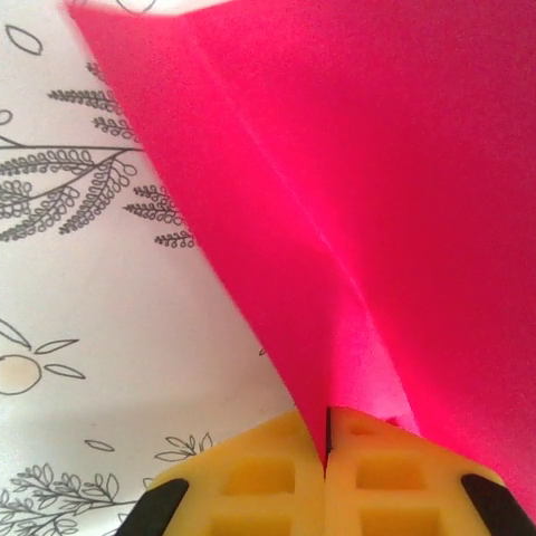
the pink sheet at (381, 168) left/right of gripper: Right.
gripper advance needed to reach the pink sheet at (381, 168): 1.8 cm.
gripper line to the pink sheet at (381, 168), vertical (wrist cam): 5.2 cm up.
